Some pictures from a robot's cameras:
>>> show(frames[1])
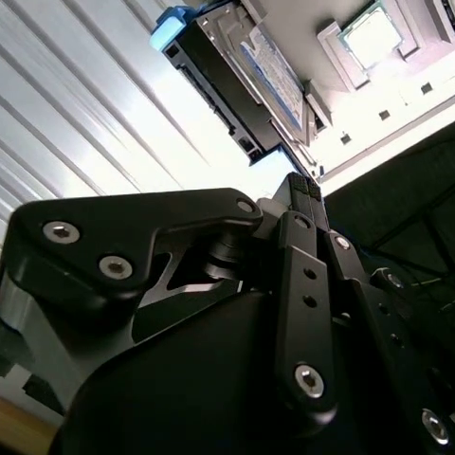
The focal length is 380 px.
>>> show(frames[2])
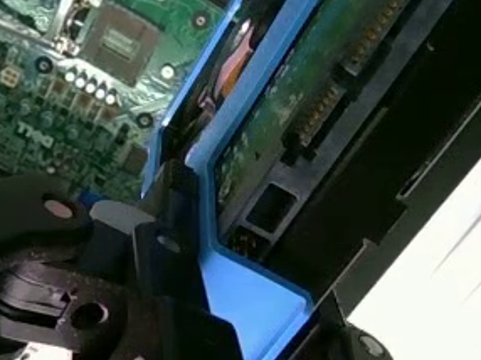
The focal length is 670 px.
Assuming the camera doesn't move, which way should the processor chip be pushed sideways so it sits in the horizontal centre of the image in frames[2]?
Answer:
Right
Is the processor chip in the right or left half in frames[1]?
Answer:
Right
